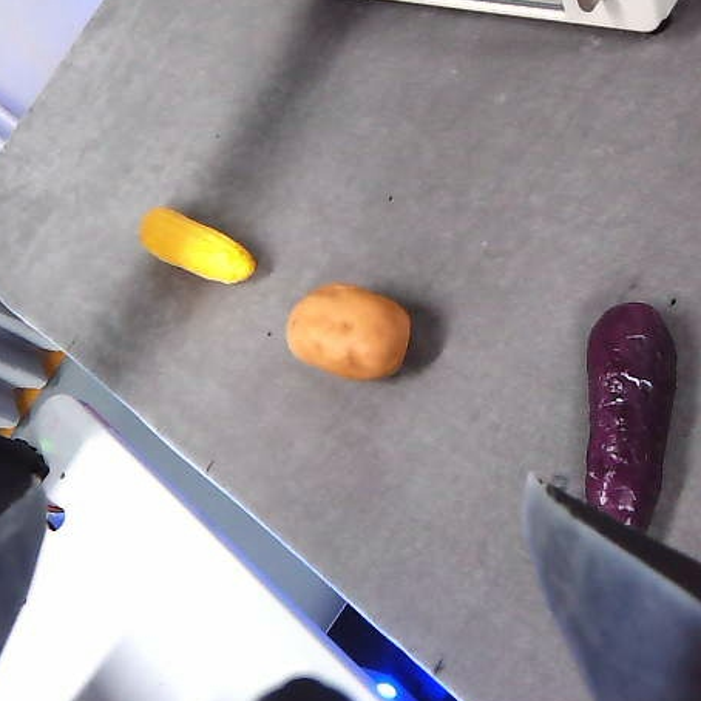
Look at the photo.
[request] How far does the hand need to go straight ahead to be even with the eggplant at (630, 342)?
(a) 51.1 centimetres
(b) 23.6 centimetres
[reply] b
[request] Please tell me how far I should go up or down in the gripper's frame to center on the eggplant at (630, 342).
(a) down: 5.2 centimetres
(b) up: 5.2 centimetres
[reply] a
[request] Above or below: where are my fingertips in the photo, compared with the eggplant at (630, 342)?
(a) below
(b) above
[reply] a
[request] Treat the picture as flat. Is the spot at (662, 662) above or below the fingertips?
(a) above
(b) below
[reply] b
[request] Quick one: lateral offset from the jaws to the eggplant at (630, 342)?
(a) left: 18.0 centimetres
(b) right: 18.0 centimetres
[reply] b
